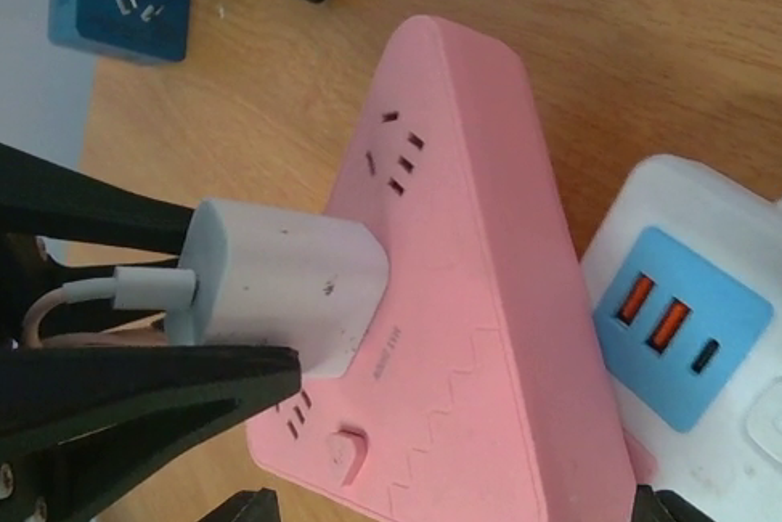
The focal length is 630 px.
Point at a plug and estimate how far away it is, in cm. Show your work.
Location: (281, 280)
Edges: (201, 345), (216, 199)
Apparent span = √((216 − 201)² + (345 − 199)²) = 147 px
True span ≈ 3.3 cm
Distance = focal length × true span ÷ apparent span = 630 × 3.3 ÷ 147 = 14.1 cm
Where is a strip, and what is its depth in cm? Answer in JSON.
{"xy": [777, 384], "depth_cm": 12.1}
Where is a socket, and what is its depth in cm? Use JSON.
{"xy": [472, 322], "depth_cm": 13.6}
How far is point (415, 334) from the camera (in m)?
0.150
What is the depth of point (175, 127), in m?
0.388
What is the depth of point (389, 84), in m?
0.164
